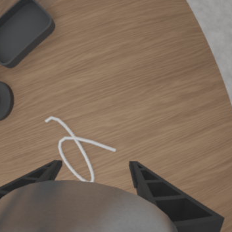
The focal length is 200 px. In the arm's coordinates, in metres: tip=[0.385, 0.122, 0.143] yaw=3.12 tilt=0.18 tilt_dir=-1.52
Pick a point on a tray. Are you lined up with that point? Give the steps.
Tray: pixel (18, 32)
Where the gripper would land: (104, 137)
Error right in the image ≈ -0.199 m
Error up in the image ≈ 0.236 m
Image right, in the arm's axes = (cos(yaw), sin(yaw)) = (cos(3.12), sin(3.12)) = (-1.000, 0.022)
Image up, in the arm's axes = (-sin(yaw), cos(yaw)) = (-0.022, -1.000)
Move = error right × image right + error up × image up = -0.199 × (-1.000, 0.022) + 0.236 × (-0.022, -1.000) = (0.194, -0.240) m
Goal = tip + move = (0.385, 0.122) + (0.194, -0.240) = (0.579, -0.118) m
Distance to move = √(0.194² + (-0.240)²) = 0.309 m
Lined up (within 0.02 m)? 0.309 ≥ 0.02, so no
